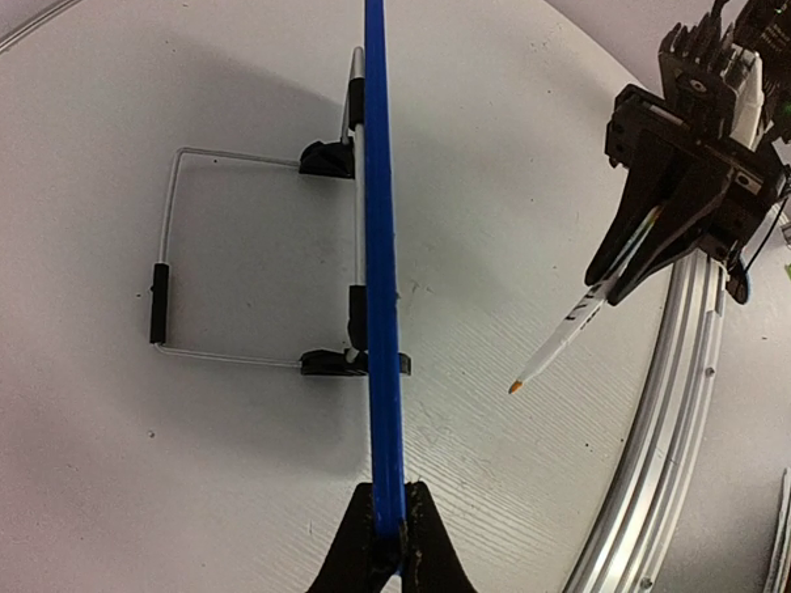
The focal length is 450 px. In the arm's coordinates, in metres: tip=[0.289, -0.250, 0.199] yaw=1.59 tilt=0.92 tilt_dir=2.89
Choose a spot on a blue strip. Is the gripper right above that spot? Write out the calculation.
Blue strip: at (383, 321)
Where the gripper would land: (294, 470)
Offset right in the image ≈ -0.011 m (measured in the arm's xy plane; from this camera angle, the point appears right of the landing spot)
Offset up in the image ≈ 0.035 m
Image right, in the arm's axes = (cos(yaw), sin(yaw)) = (cos(1.59), sin(1.59)) = (-0.019, 1.000)
Image up, in the arm's axes = (-sin(yaw), cos(yaw)) = (-1.000, -0.019)
Move = offset right · image right + offset up · image up = -0.011 · (-0.019, 1.000) + 0.035 · (-1.000, -0.019) = (-0.035, -0.012) m
New position = tip + move = (0.289, -0.250) + (-0.035, -0.012) = (0.254, -0.262) m
Distance to move = √((-0.035)² + (-0.012)²) = 0.037 m
Lined up (within 0.02 m)? 0.037 ≥ 0.02, so no
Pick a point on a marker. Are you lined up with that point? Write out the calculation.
Marker: at (592, 301)
Where the gripper would land: (294, 470)
Offset right in the image ≈ 0.113 m
Offset up in the image ≈ 0.077 m
Image right, in the arm's axes = (cos(yaw), sin(yaw)) = (cos(1.59), sin(1.59)) = (-0.019, 1.000)
Image up, in the arm's axes = (-sin(yaw), cos(yaw)) = (-1.000, -0.019)
Move = offset right · image right + offset up · image up = 0.113 · (-0.019, 1.000) + 0.077 · (-1.000, -0.019) = (-0.079, 0.112) m
New position = tip + move = (0.289, -0.250) + (-0.079, 0.112) = (0.210, -0.138) m
Distance to move = √((-0.079)² + 0.112²) = 0.137 m
Lined up (within 0.02 m)? 0.137 ≥ 0.02, so no
